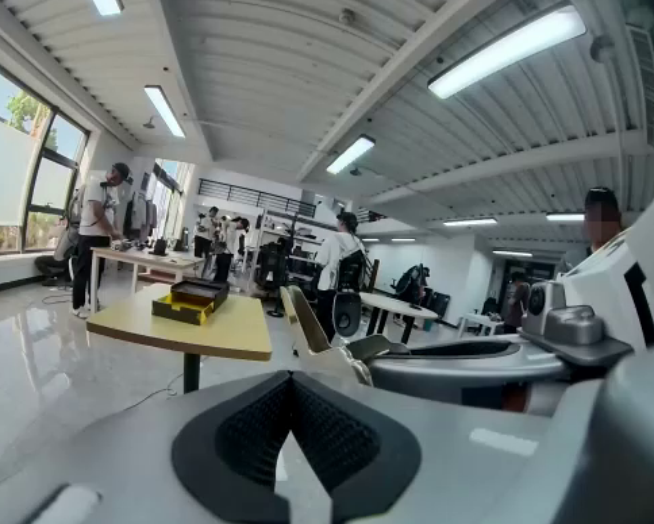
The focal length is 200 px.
From where the camera sits, does point (156, 374) lie nearer than point (315, 149)? -> yep
Tell me the distance from the camera to point (431, 284). Give it in feet. -> Roughly 40.9 feet.
Guess how far point (253, 118) is from the lens. Give it in feet. -> The camera is 15.8 feet from point (253, 118).
Of point (439, 115) and point (420, 239), which one is farther from the camera? -> It would be point (420, 239).
Tell me the distance from the viewpoint to point (116, 251). Give it in feet. -> Roughly 7.8 feet from the viewpoint.
What is the Euclidean distance between point (253, 118) and point (315, 149)? Give it in feet. -> About 6.6 feet apart.
